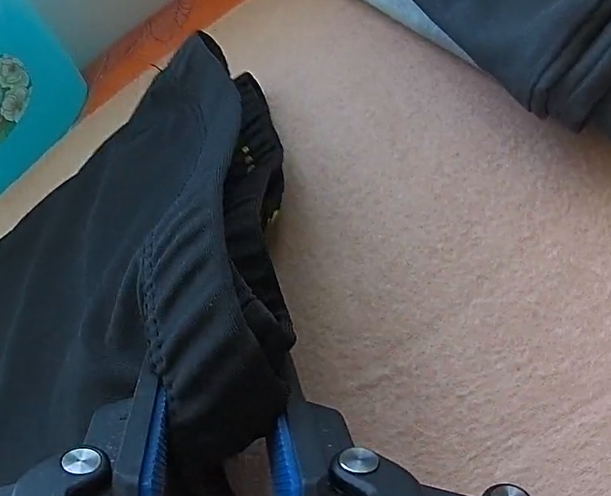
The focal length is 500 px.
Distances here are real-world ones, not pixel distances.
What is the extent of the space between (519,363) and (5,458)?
0.212m

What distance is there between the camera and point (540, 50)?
0.425 ft

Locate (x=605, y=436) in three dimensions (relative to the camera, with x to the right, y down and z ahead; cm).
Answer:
(8.8, 5.2, 11.7)

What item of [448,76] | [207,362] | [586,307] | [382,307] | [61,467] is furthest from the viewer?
[448,76]

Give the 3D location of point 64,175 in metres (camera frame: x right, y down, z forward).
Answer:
(-0.150, -0.046, 0.288)

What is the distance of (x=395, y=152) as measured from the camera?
19.3cm

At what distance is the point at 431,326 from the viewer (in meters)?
0.155

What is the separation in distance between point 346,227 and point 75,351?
4.78 inches

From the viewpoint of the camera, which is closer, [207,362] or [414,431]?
[207,362]

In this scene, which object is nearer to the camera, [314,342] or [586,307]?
[586,307]

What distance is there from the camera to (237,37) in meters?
0.279

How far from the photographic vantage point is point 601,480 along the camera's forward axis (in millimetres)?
111

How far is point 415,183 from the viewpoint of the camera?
183 millimetres

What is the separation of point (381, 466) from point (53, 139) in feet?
1.078

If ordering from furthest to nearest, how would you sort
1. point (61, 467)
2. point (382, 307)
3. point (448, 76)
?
point (448, 76), point (382, 307), point (61, 467)

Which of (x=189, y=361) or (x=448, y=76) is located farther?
(x=448, y=76)

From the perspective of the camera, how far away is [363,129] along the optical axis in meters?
0.206

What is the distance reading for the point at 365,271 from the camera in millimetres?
175

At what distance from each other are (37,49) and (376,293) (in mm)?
274

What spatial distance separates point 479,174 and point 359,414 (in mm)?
93

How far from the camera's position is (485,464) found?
0.127m

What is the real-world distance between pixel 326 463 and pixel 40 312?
0.190 metres

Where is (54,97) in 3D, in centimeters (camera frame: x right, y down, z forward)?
(-17.1, -10.7, 30.6)
